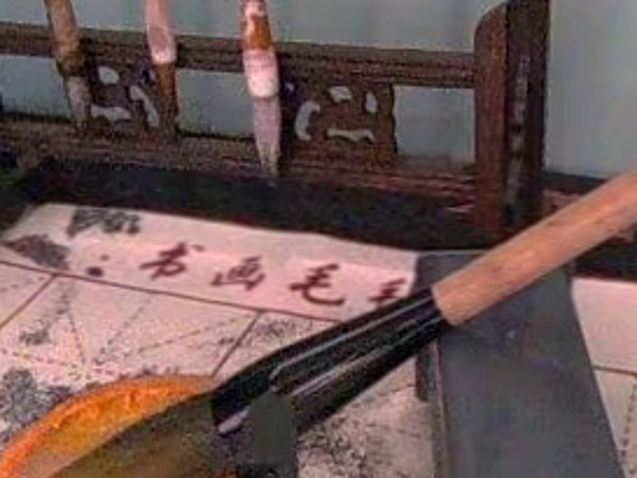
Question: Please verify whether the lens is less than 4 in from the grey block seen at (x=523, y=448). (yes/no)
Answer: no

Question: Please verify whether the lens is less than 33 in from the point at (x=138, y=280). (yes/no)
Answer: yes

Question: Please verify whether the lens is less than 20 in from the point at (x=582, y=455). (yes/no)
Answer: yes

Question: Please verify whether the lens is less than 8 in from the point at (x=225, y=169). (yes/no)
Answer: no

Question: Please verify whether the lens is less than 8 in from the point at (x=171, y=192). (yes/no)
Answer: no

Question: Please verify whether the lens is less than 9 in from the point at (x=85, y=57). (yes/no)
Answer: no

